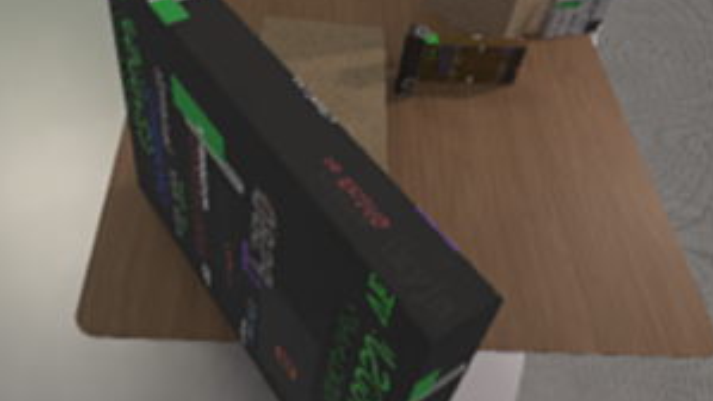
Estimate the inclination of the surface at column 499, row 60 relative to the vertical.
0°
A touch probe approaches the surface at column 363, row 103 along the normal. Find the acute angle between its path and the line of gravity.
0°
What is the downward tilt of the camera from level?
50°
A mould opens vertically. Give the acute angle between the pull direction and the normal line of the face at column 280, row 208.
90°
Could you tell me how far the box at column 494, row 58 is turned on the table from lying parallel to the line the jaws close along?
1°
